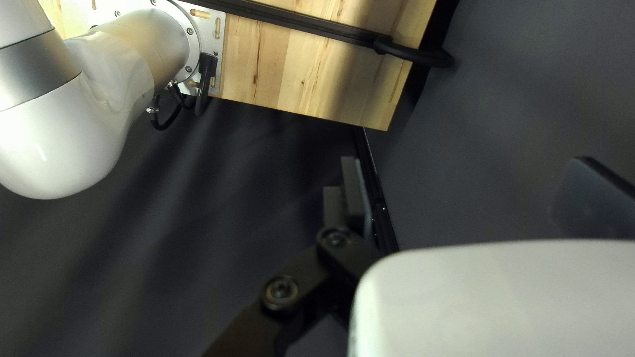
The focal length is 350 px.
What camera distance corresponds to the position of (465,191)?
521 mm

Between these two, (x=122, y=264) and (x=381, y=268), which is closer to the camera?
(x=381, y=268)

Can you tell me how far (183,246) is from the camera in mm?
610

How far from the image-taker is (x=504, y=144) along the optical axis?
45.3 cm

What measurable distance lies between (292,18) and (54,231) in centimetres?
52.0

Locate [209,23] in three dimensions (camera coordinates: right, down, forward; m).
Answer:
(-0.148, -0.216, 0.495)

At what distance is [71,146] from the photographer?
0.273 m

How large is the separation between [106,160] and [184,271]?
0.327m

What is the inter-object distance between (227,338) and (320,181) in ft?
2.292

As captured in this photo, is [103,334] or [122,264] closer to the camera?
[103,334]

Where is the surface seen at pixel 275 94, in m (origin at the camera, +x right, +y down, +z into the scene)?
(-0.064, -0.131, 0.564)

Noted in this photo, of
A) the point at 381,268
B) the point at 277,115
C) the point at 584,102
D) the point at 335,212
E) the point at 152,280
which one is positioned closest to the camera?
the point at 381,268

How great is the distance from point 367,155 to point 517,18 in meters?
0.461

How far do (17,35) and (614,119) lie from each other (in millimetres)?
486

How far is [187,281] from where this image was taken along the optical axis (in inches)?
22.37

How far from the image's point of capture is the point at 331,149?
34.14 inches

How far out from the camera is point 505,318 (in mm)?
63

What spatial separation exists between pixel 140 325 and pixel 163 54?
380 mm

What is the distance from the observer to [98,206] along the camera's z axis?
0.631m

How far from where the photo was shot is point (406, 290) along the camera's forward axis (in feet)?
0.230

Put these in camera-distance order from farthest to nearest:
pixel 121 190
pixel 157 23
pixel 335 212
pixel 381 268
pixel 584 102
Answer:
pixel 121 190 → pixel 157 23 → pixel 584 102 → pixel 335 212 → pixel 381 268

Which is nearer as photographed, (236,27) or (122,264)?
(236,27)

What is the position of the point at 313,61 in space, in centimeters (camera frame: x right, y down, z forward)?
(-0.2, -17.5, 53.4)
